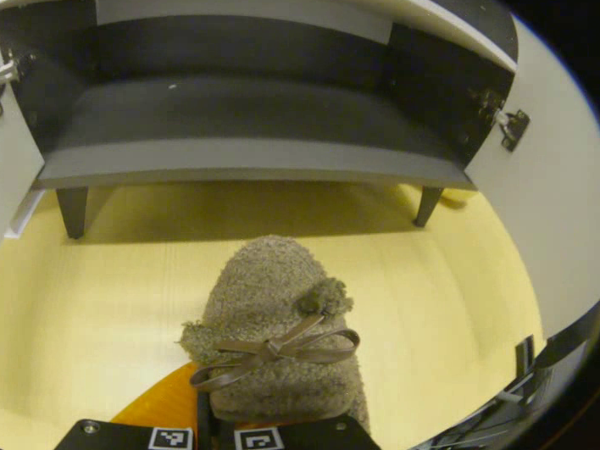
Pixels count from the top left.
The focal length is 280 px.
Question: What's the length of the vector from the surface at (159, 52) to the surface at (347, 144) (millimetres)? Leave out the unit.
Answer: 256

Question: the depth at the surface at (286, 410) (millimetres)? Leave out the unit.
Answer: 82

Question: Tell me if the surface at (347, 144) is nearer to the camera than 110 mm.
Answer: nope

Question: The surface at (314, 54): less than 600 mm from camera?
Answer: yep

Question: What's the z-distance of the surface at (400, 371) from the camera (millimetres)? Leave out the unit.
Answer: 228

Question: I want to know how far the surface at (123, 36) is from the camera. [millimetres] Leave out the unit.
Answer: 197

